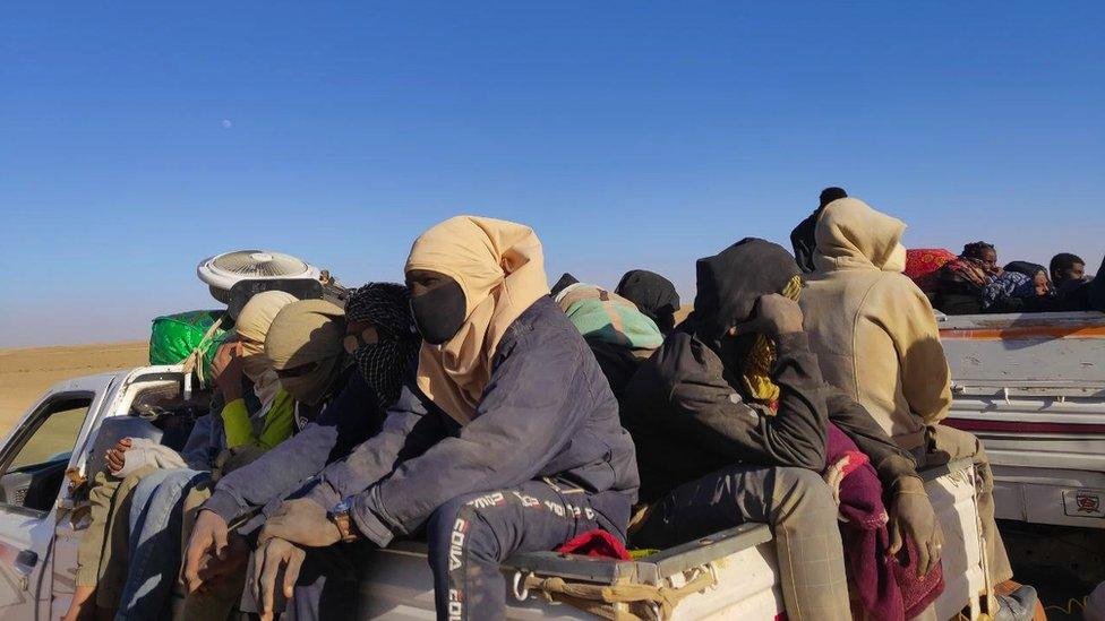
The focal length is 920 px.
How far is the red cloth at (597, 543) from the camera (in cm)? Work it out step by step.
Edge pixels: (556, 548), (631, 556)
True size ≈ 19.5 cm
Apparent size = √((631 − 556)² + (556 − 548)²) = 75 px
Depth = focal length × true size / apparent size = 920 × 19.5 / 75 = 239.2 cm
